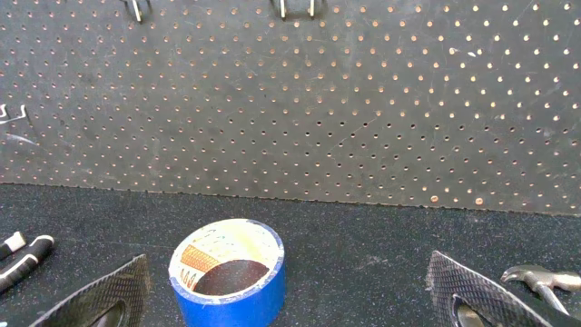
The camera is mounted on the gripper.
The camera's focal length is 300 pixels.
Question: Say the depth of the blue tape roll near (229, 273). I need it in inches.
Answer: About 11.1 in.

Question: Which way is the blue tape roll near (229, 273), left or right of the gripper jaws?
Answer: left

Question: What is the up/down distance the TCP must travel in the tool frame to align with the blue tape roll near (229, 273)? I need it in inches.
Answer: Offset is 5.9 in down.

